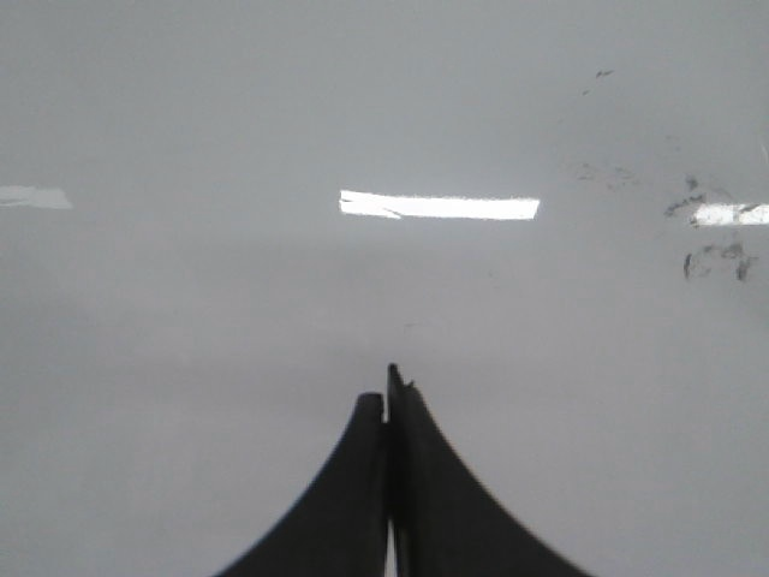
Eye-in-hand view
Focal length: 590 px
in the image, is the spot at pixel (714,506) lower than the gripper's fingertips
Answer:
yes
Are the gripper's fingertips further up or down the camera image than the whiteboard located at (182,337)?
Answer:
down
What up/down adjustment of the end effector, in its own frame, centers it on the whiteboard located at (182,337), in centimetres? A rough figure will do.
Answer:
down 8
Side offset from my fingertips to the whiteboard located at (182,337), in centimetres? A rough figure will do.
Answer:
left 12
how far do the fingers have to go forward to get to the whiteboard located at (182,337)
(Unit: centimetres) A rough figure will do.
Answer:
21
